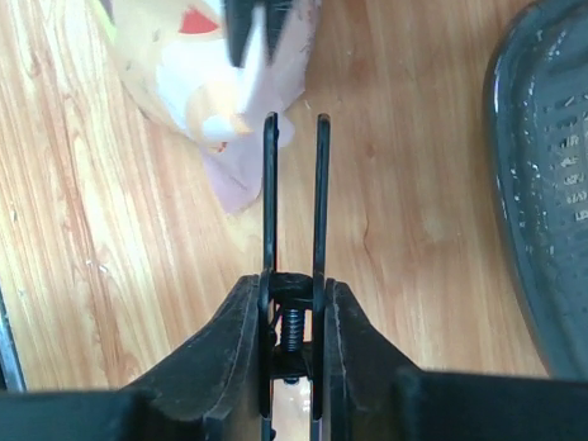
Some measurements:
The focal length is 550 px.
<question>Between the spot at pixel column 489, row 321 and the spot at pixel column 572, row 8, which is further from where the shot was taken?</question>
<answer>spot at pixel column 489, row 321</answer>
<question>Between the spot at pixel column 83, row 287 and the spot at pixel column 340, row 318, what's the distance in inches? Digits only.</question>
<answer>12</answer>
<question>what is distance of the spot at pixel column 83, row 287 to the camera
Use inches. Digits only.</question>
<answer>14</answer>
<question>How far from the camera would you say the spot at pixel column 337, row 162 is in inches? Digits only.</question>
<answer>14</answer>
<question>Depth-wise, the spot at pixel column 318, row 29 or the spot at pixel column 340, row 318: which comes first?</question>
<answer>spot at pixel column 340, row 318</answer>
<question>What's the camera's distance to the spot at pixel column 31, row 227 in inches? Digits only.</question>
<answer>14</answer>
